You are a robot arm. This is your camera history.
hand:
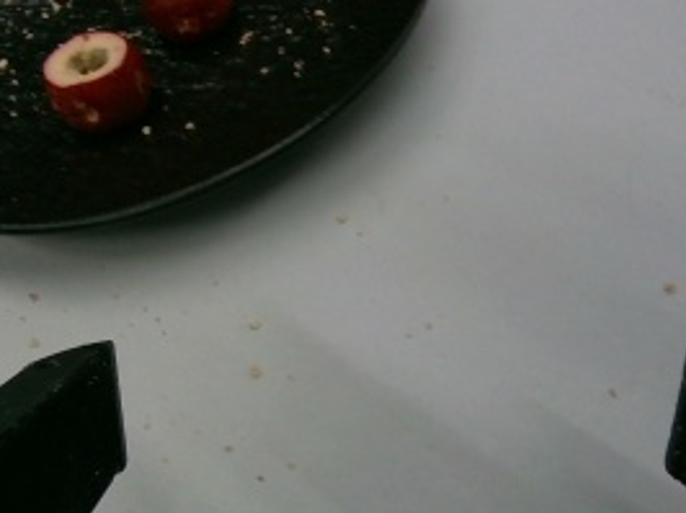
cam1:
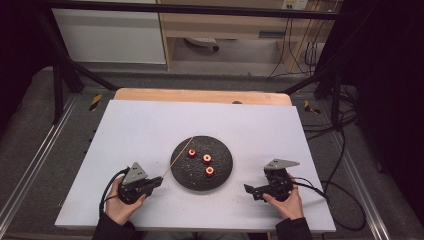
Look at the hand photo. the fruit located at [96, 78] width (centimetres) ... 3.0
